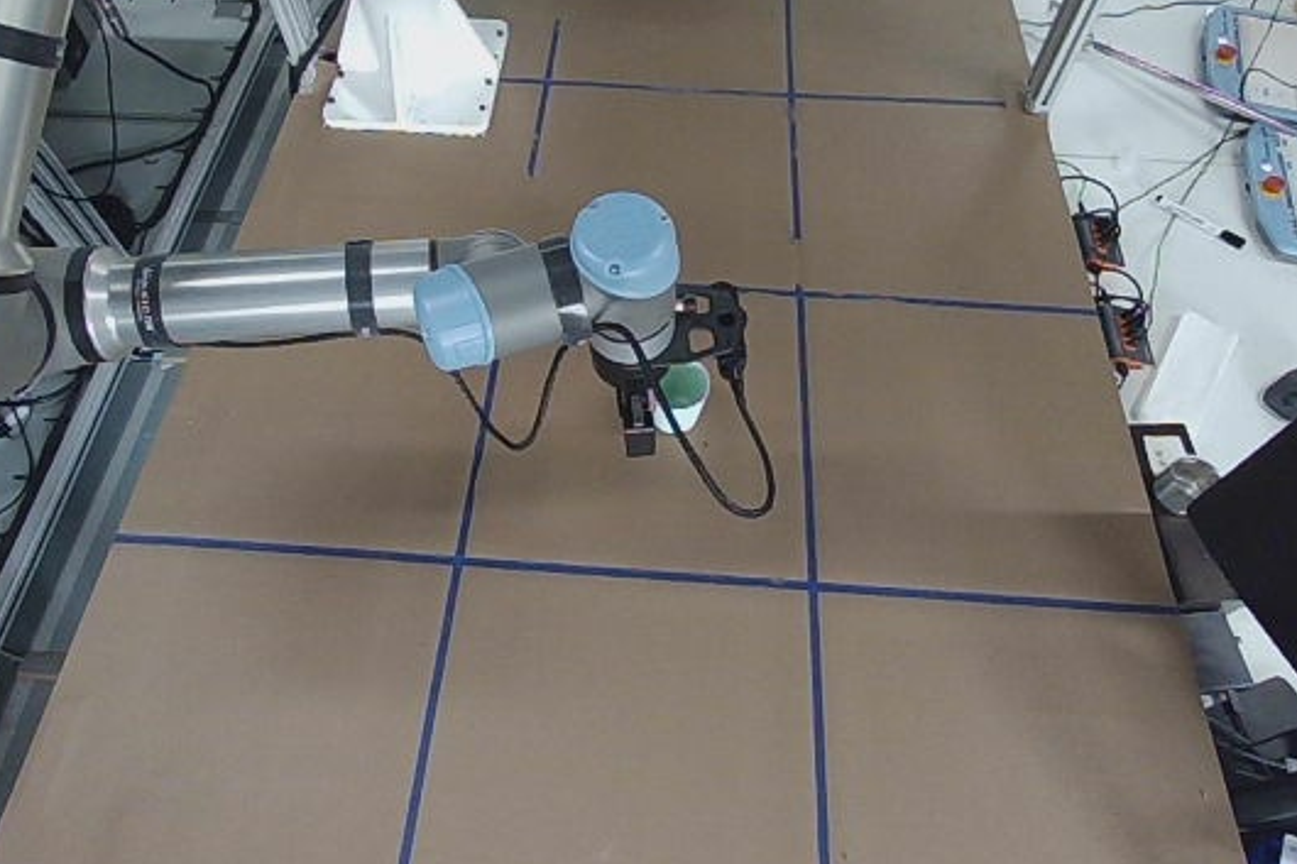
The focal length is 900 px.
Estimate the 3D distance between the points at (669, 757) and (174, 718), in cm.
51.0
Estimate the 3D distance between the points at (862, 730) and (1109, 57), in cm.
134.1
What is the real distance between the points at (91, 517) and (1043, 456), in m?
1.890
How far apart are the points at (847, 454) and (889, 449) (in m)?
0.052
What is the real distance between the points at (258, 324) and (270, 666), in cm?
43.8
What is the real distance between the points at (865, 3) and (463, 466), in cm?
109.6
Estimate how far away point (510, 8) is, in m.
1.586
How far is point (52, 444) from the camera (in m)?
1.890
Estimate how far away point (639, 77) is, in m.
1.499
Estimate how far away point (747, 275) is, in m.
1.259
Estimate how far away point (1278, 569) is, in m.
0.893
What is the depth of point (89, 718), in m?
0.931
